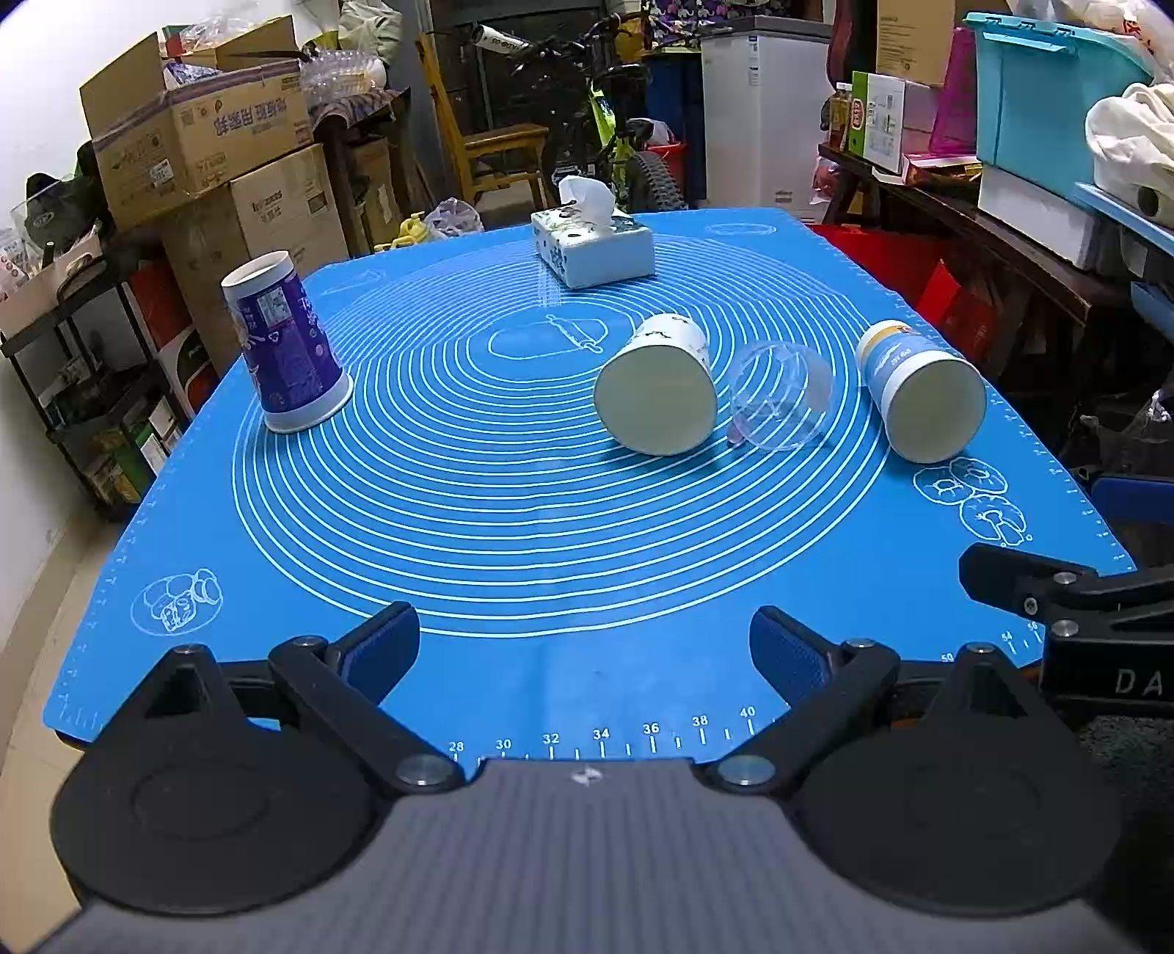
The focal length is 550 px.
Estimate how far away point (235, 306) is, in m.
0.312
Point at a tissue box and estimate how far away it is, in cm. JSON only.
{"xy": [595, 246], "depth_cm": 47.7}
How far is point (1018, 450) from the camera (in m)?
0.287
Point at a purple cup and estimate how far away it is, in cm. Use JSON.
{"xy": [287, 345], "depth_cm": 34.1}
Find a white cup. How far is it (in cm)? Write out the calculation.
Pixel: (657, 385)
Edges: (593, 397), (711, 377)
Span in the image = √((711 - 593)² + (397 - 377)²) = 120 px
Actual span ≈ 6.6 cm
Depth = focal length · actual span / span in the image = 550 · 6.6 / 120 = 30.2 cm
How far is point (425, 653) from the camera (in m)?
0.232
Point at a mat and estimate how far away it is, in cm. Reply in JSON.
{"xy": [514, 514], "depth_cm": 29.3}
